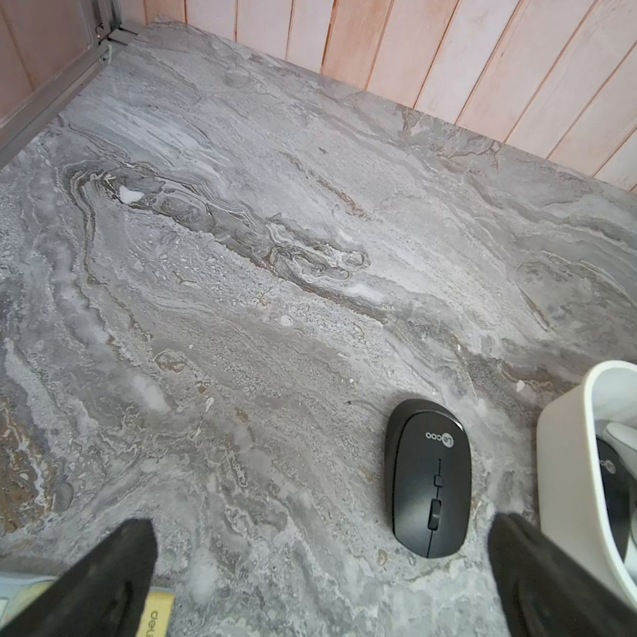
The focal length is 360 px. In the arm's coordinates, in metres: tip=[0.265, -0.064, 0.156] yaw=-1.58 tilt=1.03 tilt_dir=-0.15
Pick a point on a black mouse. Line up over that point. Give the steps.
Black mouse: pixel (428, 458)
Going straight down, the gripper lands at: (267, 544)
Error right in the image ~ 0.100 m
Error up in the image ~ 0.046 m
Image right, in the arm's axes = (cos(yaw), sin(yaw)) = (cos(-1.58), sin(-1.58)) = (-0.009, -1.000)
Image up, in the arm's axes = (-sin(yaw), cos(yaw)) = (1.000, -0.009)
Move = error right * image right + error up * image up = 0.100 * (-0.009, -1.000) + 0.046 * (1.000, -0.009) = (0.045, -0.100) m
New position = tip + move = (0.265, -0.064) + (0.045, -0.100) = (0.310, -0.164) m
Length of the move = sqrt(0.045**2 + (-0.100)**2) = 0.110 m
Lined up already (within 0.02 m)? 0.110 >= 0.02, so no
